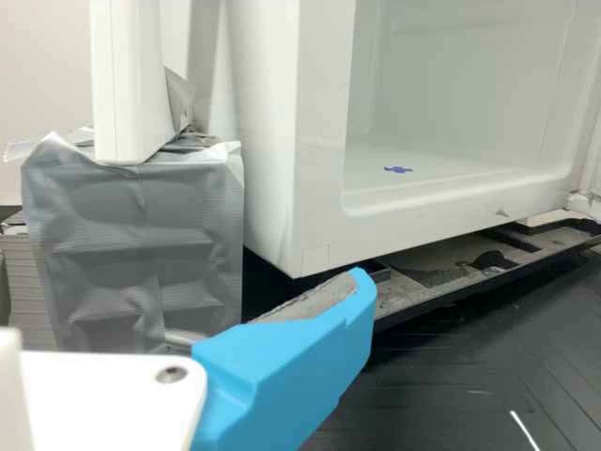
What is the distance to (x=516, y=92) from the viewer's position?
1.319ft

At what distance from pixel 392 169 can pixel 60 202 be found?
268mm

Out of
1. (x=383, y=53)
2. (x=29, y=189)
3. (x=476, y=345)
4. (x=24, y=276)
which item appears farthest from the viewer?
(x=383, y=53)

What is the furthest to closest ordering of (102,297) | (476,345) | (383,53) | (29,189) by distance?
1. (383,53)
2. (476,345)
3. (102,297)
4. (29,189)

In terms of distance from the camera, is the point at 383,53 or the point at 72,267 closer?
the point at 72,267

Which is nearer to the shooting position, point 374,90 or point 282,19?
point 282,19

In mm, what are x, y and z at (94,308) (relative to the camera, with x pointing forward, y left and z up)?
(200, 102, -41)

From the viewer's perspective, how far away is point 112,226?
18.9cm

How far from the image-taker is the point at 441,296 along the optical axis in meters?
0.24

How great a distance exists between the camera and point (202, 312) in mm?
214

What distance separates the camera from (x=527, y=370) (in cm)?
22.2

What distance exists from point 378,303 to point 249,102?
13.7 centimetres

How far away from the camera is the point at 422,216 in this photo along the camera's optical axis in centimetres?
27.6

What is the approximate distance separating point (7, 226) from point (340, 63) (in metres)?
0.40

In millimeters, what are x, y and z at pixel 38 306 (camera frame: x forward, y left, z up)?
(279, 178, -55)

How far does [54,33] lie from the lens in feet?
2.35

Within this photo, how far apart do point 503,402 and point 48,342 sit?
25.0 centimetres

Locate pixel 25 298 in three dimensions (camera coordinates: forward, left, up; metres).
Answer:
(0.289, 0.194, -0.051)

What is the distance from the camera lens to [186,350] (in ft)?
0.72

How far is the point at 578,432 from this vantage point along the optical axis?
18.3 centimetres

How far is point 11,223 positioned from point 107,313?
312mm

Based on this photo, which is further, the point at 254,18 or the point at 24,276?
the point at 24,276

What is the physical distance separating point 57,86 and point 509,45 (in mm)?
727
